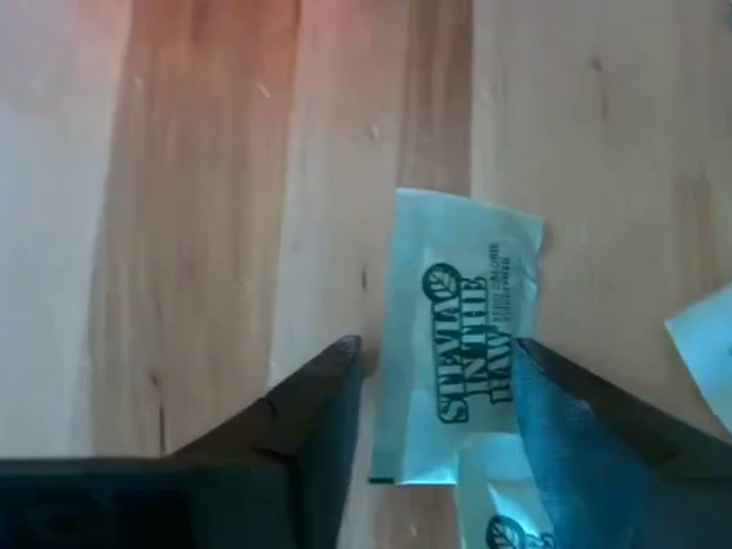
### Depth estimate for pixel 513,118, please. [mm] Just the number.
114

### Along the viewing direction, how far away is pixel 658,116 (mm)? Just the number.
111

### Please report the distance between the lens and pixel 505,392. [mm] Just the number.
105

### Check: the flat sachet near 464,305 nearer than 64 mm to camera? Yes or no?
No.

